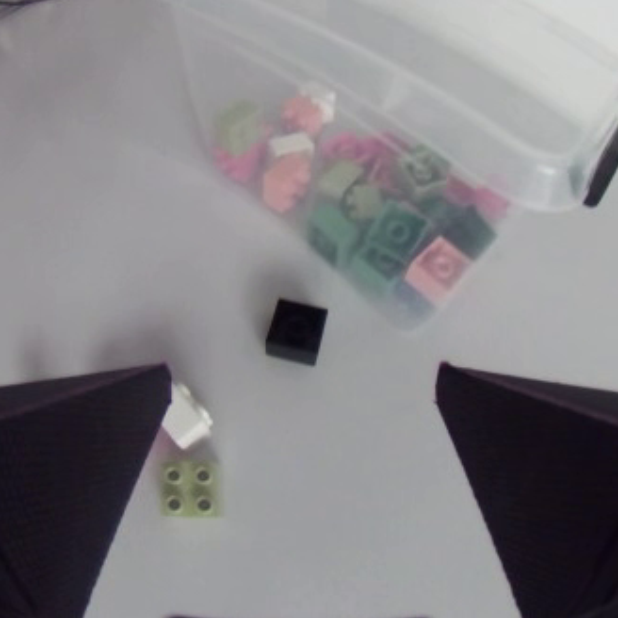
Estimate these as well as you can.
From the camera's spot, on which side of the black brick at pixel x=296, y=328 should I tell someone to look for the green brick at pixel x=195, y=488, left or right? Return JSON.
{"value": "left"}
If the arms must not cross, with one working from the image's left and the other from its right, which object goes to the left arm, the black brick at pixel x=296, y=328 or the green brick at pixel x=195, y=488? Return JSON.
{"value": "the green brick"}
